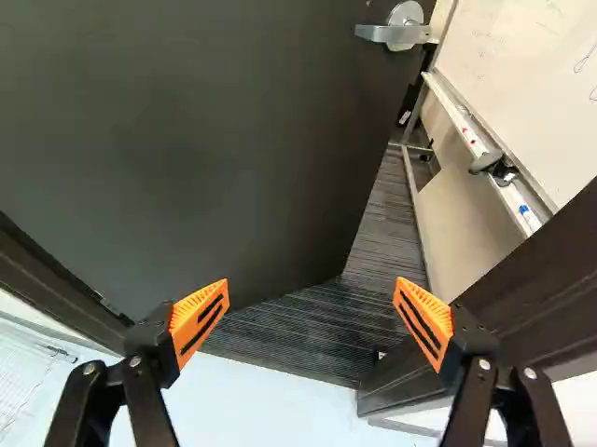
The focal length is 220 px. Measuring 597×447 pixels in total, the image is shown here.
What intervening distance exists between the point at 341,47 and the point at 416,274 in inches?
45.23

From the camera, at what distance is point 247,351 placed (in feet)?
2.99

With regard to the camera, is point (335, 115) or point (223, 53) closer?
point (223, 53)

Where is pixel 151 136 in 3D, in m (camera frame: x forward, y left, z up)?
(0.415, 0.289, 0.181)

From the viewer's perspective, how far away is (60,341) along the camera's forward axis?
0.86 meters

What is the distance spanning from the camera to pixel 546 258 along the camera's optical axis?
221 mm

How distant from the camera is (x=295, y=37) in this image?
39.2 cm

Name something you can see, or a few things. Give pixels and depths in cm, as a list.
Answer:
- silver door handle (396,34): 40.0 cm
- whiteboard (522,70): 72.6 cm

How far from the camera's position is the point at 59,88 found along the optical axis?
31.9 centimetres

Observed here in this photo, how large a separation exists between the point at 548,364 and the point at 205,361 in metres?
1.01

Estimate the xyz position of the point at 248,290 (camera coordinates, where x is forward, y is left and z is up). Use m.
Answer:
(0.924, 0.238, -0.239)

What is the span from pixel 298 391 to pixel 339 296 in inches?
17.21

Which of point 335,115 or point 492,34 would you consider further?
point 492,34

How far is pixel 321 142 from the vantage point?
56.5 cm

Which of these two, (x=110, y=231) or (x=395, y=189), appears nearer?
(x=110, y=231)

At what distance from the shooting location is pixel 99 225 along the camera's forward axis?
1.623ft

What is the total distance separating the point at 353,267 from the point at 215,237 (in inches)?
31.75

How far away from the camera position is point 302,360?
2.978 ft
